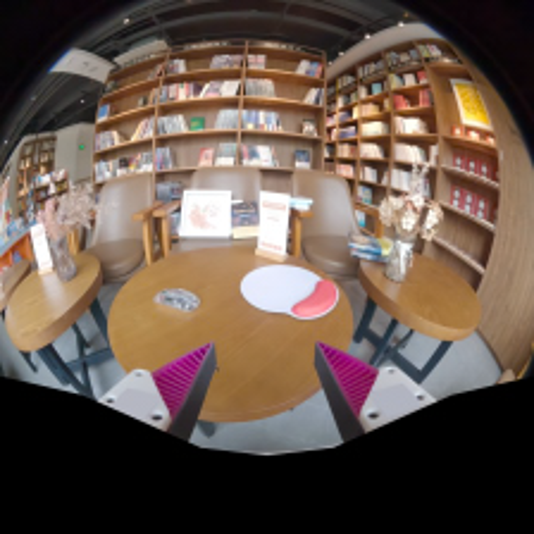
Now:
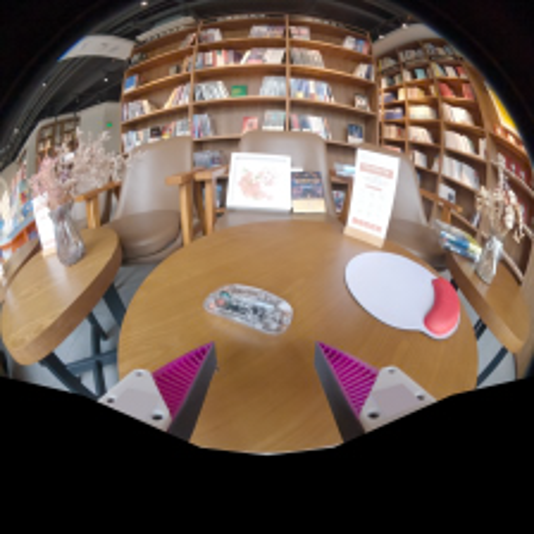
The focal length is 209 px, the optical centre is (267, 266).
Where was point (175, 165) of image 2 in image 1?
[139, 201]
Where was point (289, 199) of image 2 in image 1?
[229, 227]
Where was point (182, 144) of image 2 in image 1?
[144, 181]
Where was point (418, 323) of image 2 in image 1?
[286, 308]
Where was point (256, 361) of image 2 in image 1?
[176, 324]
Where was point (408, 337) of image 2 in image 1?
[274, 316]
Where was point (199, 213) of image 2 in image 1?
[159, 240]
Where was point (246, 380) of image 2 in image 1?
[170, 332]
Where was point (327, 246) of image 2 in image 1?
[238, 264]
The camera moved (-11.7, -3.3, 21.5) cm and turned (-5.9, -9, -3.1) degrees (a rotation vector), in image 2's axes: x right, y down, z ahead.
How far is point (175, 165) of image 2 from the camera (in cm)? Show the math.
Same point in image 1: (139, 201)
Lens distortion: too large to triangulate
Estimated depth ≈ 95.0 cm
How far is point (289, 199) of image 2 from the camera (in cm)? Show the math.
Same point in image 1: (229, 227)
Lens distortion: small
Without the rotation = (229, 227) rotated by (5.9, 9, 3.1) degrees = (264, 204)
Parallax in x = 264 - 289 = -25 px
Pixels from centre = 264 - 267 = -3 px
Depth = (focal length × move right - pixels from centre × move ahead) / parallax = (209 × (-11.7) - (-3) × 21.5) / (-25) = (-2445.3 - (-64.5)) / (-25) = -2380.8 / (-25) = 95.2 cm
